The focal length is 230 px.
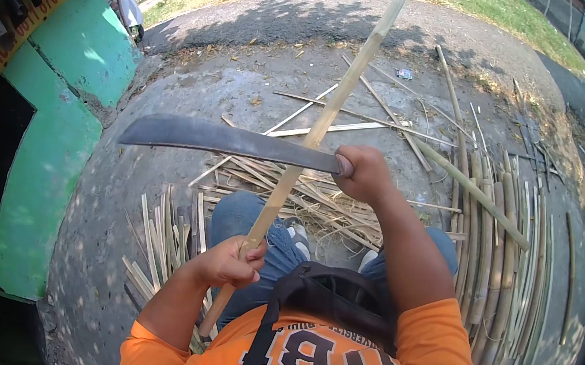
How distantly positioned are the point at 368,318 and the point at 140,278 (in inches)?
35.93

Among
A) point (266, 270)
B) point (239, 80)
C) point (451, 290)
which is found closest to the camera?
point (451, 290)

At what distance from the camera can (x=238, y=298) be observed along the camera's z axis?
40.0 centimetres

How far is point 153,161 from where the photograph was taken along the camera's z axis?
106.2cm

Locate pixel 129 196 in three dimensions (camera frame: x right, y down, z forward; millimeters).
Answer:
(-857, 65, 965)

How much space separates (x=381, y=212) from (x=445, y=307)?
0.636 feet

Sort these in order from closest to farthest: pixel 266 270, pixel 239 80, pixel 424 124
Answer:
1. pixel 266 270
2. pixel 424 124
3. pixel 239 80

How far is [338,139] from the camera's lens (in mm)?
1017

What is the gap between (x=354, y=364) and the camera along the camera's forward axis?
0.699 feet

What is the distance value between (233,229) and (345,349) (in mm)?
308

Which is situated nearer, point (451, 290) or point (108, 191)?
point (451, 290)

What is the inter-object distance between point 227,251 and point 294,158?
16.4 cm

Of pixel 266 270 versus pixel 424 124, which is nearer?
pixel 266 270

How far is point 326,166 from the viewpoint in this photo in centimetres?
31.8

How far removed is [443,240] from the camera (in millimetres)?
360

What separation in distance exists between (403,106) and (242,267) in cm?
113.0

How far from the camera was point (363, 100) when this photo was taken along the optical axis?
3.603 feet

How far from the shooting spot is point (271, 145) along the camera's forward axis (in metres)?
0.26

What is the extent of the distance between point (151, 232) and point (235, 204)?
2.155 feet

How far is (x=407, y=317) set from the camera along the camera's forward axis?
281 mm

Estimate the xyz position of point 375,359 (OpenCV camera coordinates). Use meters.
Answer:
(0.110, 0.235, 0.217)

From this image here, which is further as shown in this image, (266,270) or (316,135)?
(266,270)

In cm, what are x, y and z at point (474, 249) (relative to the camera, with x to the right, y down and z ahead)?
(73.0, 26.0, 65.8)
